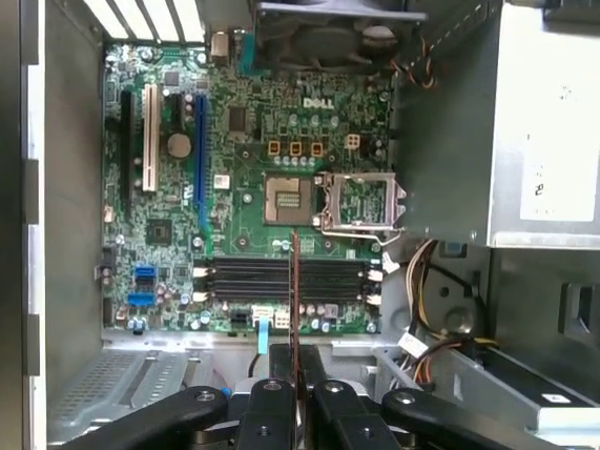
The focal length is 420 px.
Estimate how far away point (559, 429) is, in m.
0.24
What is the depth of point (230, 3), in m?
0.27
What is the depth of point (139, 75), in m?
0.34
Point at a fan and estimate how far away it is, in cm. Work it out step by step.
Position in the image: (334, 29)
Edge pixels: (254, 31), (411, 31)
Size in the image = 411 - 254 = 157 px
Physical size ~ 8.8 cm
Depth = focal length * physical size / size in the image = 420 * 8.8 / 157 = 23.5 cm
